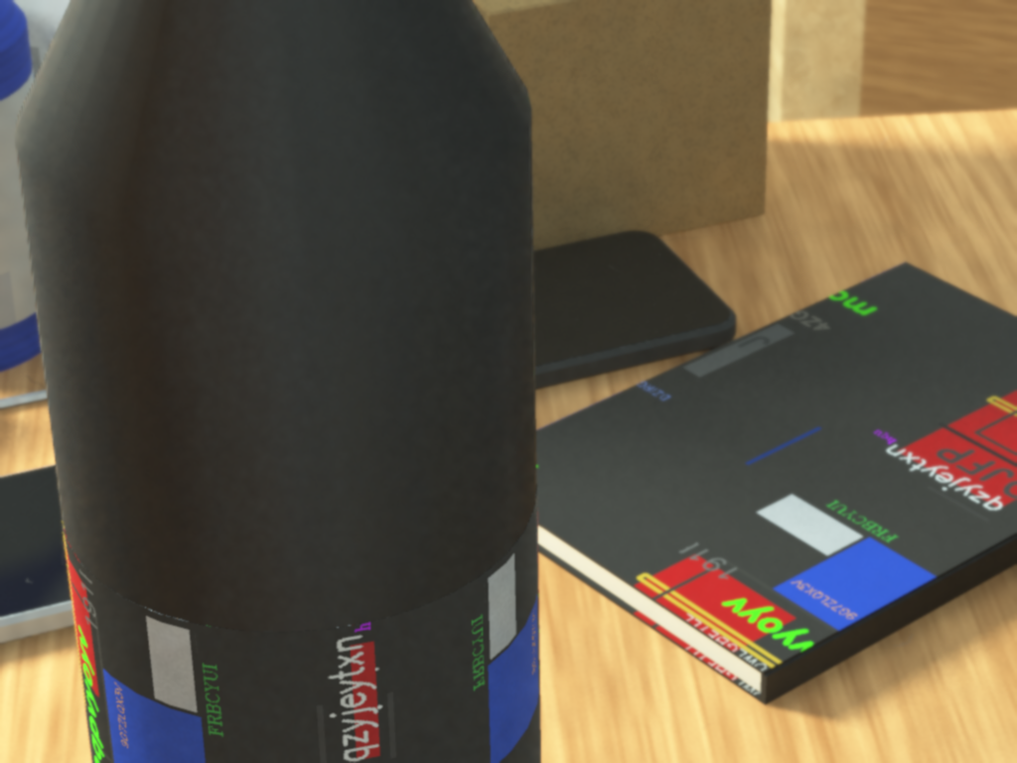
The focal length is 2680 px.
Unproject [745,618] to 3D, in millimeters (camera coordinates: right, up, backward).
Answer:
(62, -62, -705)

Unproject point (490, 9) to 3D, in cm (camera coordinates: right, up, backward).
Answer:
(-0.6, 11.7, -84.5)

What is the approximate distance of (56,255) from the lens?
44.2cm

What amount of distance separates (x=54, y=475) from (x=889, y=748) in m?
0.256

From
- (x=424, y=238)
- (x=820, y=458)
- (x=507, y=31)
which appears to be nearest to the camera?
(x=424, y=238)

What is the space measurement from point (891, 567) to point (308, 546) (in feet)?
1.001

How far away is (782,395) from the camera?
2.626 ft

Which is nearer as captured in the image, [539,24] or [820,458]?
[820,458]

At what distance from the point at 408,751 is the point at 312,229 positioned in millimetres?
109

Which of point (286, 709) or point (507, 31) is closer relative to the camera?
point (286, 709)

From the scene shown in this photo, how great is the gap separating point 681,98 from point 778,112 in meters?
1.781

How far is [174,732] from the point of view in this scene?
1.571 ft

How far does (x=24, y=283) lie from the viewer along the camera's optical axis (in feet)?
2.735

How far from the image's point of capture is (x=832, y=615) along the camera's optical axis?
27.78 inches

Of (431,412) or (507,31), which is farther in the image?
(507,31)

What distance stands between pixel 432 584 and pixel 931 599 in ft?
0.938

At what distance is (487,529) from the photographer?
47.1 centimetres

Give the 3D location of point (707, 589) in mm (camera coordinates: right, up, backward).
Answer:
(53, -56, -716)

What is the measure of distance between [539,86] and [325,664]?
0.425 meters

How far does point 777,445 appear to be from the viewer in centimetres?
77.7

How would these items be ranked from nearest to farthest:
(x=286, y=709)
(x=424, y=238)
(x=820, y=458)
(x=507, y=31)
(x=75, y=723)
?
1. (x=424, y=238)
2. (x=286, y=709)
3. (x=75, y=723)
4. (x=820, y=458)
5. (x=507, y=31)

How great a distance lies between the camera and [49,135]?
0.437 meters

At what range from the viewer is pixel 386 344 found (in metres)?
0.436
